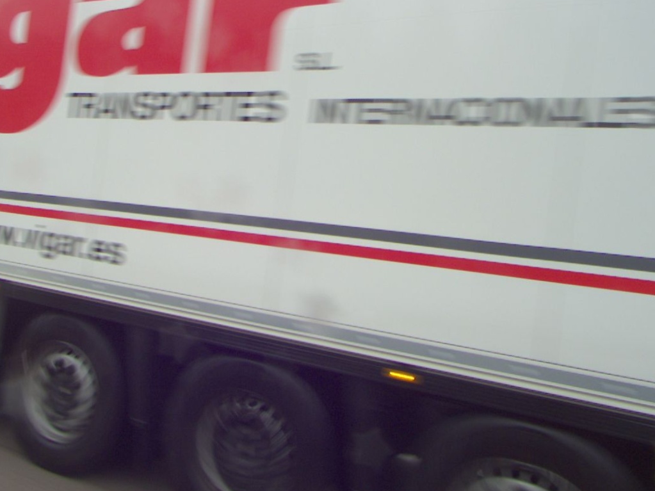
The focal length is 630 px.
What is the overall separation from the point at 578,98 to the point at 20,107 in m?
3.14

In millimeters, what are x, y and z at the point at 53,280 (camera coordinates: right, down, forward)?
(-1612, 199, 3544)

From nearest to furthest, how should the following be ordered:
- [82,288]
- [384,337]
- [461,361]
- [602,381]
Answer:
[602,381], [461,361], [384,337], [82,288]

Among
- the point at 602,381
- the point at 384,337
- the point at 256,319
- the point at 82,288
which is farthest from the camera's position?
the point at 82,288

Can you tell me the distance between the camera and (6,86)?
383 centimetres

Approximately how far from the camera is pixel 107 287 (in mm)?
3389

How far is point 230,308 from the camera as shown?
3.09m

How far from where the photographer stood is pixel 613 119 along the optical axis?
257cm

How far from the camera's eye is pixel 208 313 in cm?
309

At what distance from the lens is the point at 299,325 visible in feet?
9.61

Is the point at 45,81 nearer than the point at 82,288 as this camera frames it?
No

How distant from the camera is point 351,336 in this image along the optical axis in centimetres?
282

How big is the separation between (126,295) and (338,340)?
4.07ft

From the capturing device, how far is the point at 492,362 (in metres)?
2.53

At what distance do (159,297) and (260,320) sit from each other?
62 cm

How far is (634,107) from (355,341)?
1385mm

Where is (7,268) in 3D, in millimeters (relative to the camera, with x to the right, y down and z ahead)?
(-1986, 139, 3706)

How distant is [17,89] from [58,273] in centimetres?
120

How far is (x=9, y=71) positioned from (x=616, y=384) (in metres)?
3.72

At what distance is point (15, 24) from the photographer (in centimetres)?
384

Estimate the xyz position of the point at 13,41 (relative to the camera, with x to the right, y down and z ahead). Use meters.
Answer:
(-2.01, -1.26, 3.83)

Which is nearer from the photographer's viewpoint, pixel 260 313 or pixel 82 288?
pixel 260 313

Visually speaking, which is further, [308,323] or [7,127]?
[7,127]
